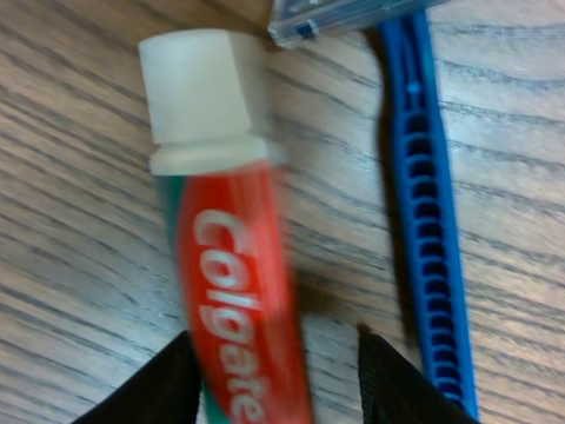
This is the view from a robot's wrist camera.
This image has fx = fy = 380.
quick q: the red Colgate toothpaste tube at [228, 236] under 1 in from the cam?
No.
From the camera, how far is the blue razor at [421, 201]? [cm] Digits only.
8.8
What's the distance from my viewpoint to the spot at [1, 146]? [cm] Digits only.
9.0
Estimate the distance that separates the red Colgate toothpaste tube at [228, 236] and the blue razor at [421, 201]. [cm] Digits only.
4.6
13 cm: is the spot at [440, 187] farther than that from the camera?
No.
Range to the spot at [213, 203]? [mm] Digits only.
72
